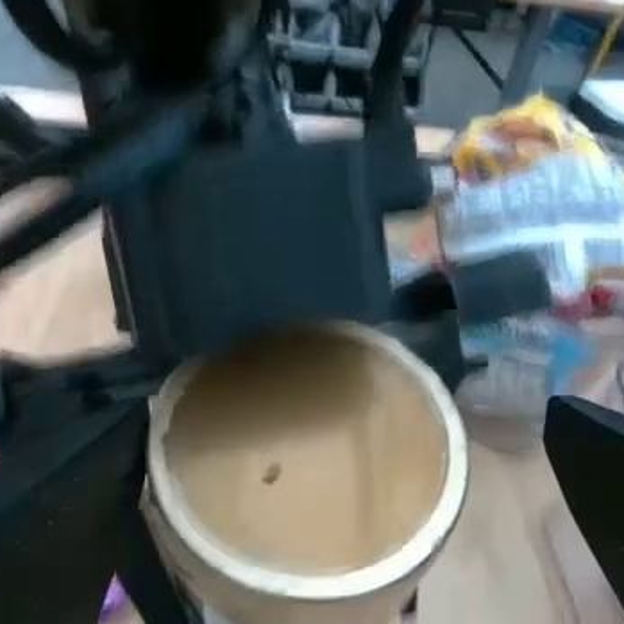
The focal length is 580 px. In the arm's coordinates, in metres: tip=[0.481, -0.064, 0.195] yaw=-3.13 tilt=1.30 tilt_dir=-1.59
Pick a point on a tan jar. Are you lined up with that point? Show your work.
Tan jar: pixel (306, 463)
Going straight down, the gripper lands at: (348, 424)
Gap right in the picture ≈ -0.008 m
Gap up in the picture ≈ -0.006 m
Picture right, in the arm's axes = (cos(yaw), sin(yaw)) = (cos(-3.13), sin(-3.13)) = (-1.000, -0.012)
Picture up, in the arm's axes = (-sin(yaw), cos(yaw)) = (0.012, -1.000)
Move = gap right × picture right + gap up × picture up = -0.008 × (-1.000, -0.012) + (-0.006) × (0.012, -1.000) = (0.008, 0.006) m
Goal = tip + move = (0.481, -0.064) + (0.008, 0.006) = (0.489, -0.058) m
Length of the move = √(0.008² + 0.006²) = 0.010 m
Lined up (within 0.02 m)? 0.010 < 0.02, so yes
